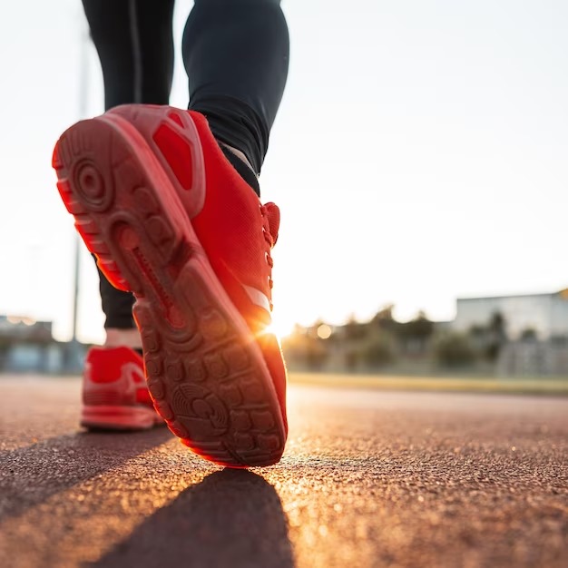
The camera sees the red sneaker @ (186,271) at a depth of 0.674 meters.
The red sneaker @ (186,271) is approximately 0.111 meters in width.
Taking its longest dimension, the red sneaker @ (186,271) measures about 0.260 meters.
